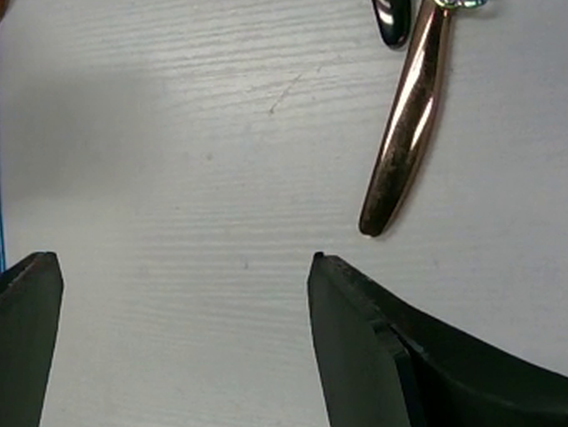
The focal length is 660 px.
[request] Which has more distance from the camera: the surface at 20,5 or the surface at 252,401?
[reply] the surface at 20,5
[request] i need the depth for the surface at 209,99
[inches] A rough figure will do.
[reply] about 12 inches
[request] How far does the camera sit from the surface at 250,30? [inches] A rough figure will do.
[reply] about 12 inches
[request] how far is the surface at 20,5 from the surface at 252,401 in real life
[inches] A rough figure will do.
[reply] about 9 inches
[request] depth from camera for the surface at 44,97
[inches] A rough figure will do.
[reply] about 13 inches
